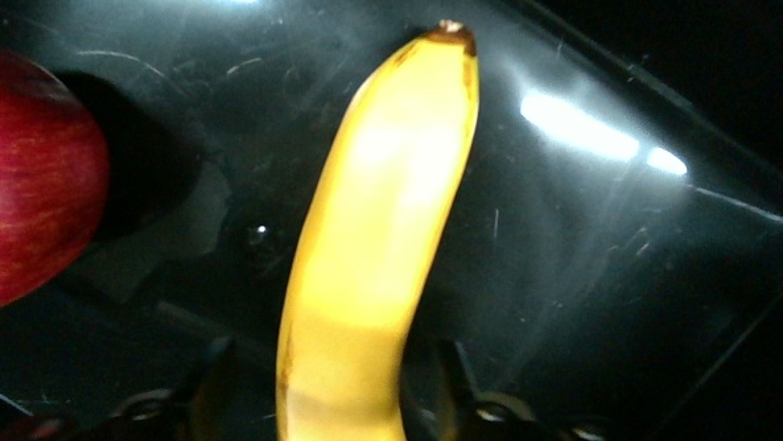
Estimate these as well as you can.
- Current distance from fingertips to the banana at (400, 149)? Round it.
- 8 cm
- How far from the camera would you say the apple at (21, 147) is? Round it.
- 12 cm
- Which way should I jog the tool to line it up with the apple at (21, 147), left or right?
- Left
